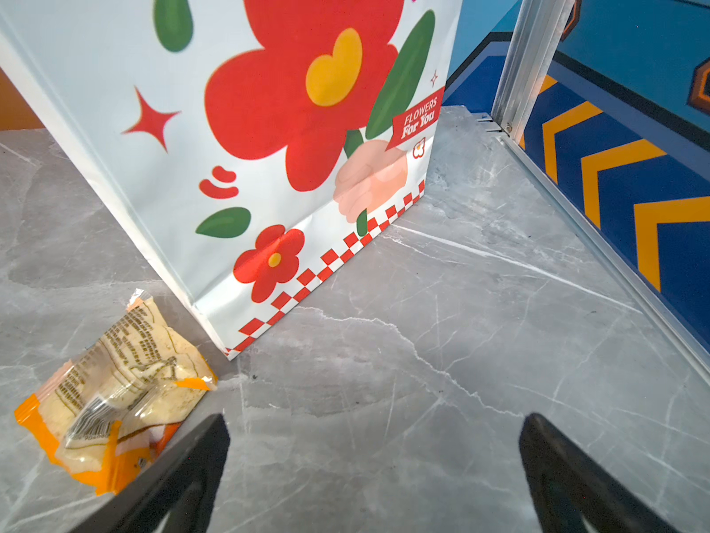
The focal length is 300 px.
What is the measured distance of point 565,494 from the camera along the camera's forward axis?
7.3cm

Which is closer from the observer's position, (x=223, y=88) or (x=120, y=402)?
(x=223, y=88)

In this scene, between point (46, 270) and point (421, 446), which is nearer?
point (421, 446)

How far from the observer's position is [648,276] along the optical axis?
27.4 cm

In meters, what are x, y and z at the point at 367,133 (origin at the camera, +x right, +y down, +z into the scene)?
(0.008, -0.072, 0.170)

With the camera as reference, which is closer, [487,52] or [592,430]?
[592,430]

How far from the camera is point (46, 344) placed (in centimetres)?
19.9

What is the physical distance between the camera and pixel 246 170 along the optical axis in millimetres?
127

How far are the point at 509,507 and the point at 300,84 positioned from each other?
0.663ft

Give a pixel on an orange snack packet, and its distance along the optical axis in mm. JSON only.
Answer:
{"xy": [118, 396], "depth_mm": 146}

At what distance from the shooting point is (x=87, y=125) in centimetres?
8.4

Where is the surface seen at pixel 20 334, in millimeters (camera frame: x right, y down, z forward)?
(-211, 40, 204)

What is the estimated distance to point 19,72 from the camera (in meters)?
0.07

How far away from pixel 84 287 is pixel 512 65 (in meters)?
0.52

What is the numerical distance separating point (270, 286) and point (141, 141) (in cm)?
9.8

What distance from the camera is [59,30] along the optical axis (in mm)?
73

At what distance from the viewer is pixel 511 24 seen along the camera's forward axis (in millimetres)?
368

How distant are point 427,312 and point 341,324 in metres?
0.06
